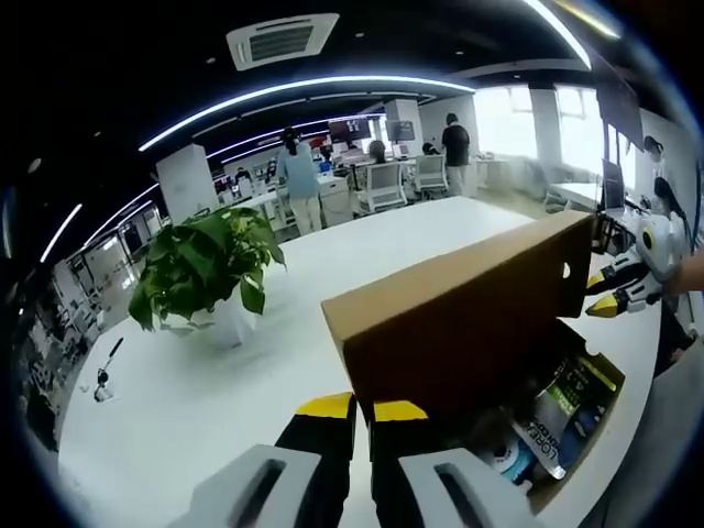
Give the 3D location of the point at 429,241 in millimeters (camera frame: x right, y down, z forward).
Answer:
(214, -146, 721)

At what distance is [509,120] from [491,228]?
4617 mm

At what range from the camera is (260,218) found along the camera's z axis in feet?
1.561

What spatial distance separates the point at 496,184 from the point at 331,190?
3.327 meters

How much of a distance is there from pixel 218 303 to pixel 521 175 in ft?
16.632

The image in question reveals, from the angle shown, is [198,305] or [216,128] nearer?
[198,305]

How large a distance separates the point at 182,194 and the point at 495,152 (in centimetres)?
687.9

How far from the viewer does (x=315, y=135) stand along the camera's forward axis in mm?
5153

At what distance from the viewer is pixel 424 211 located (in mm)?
990

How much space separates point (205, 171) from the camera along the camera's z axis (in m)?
4.056

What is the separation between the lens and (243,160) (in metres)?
4.955

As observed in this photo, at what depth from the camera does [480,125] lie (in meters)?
3.691

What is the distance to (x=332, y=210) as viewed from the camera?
2.912 m

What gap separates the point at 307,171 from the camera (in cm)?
236.4

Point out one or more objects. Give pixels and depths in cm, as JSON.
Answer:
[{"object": "bench", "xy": [198, 407], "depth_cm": 31.9}]

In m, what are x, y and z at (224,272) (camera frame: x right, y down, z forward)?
(-0.252, -0.026, 0.369)

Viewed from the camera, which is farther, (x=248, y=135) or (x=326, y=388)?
(x=248, y=135)

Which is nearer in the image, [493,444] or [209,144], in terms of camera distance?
[493,444]
